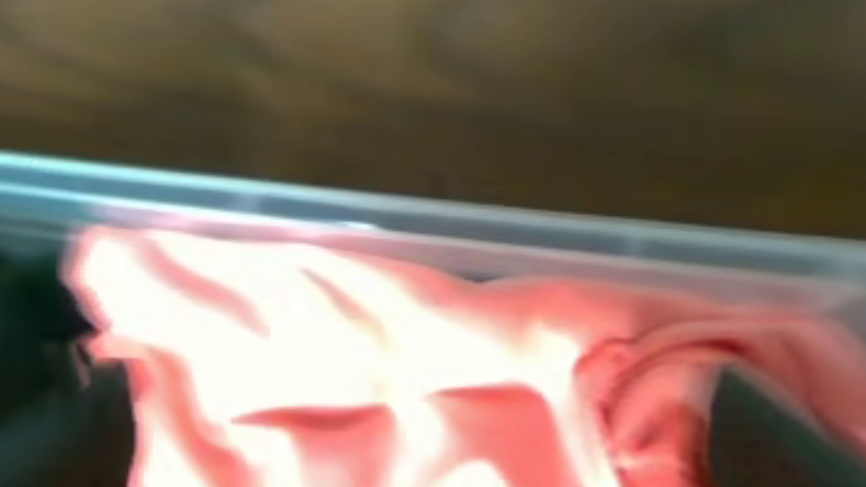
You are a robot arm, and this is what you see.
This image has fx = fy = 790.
Say the depth of the pink garment at column 375, row 429.
Answer:
Roughly 0.168 m
Find the left/right offset of the pink garment at column 375, row 429 relative to the tips of the gripper.
Answer:
0.009 m left
